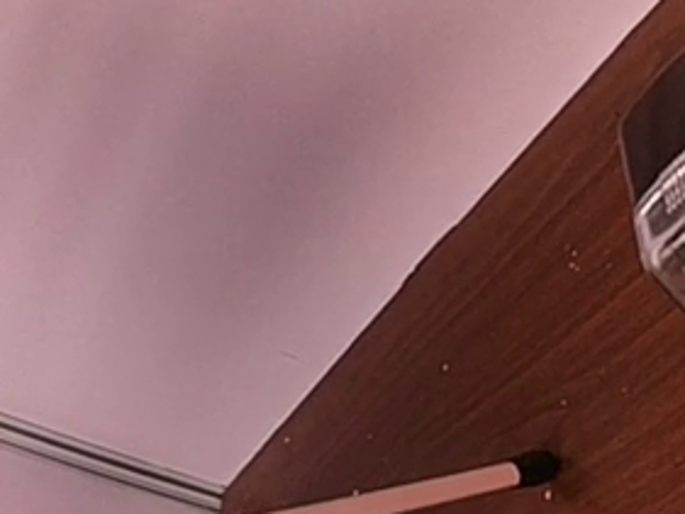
> Can you tell how far the point at [23, 225] is from the camera? I need it in mm. No need to be exact. Say it as you would aloud.
seven hundred thirty-nine millimetres
> Can you tell how far the point at [113, 342] is from the camera? I need it in mm. No need to be exact. Say it as you would aloud.
eight hundred forty-six millimetres
> Can you tell how far the point at [220, 332] is from the camera? I need it in mm. No need to be exact. Say it as you would aloud.
eight hundred eighteen millimetres
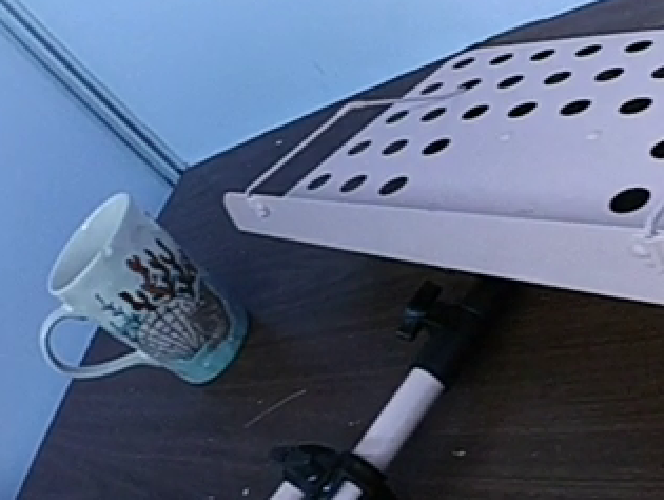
> Can you tell how far the point at [81, 39] is from the camera? I need it in mm. No need to be exact. Say it as you would aloud.
eight hundred nineteen millimetres
> Can you tell how far the point at [513, 22] is from the camera? I need it in mm. No need to be exact. Say it as you would aloud.
five hundred eighty-eight millimetres
> Can you tell how far the point at [504, 344] is from the camera? I need it in mm. No need to be exact. Say it as you would aloud.
three hundred seventy-six millimetres
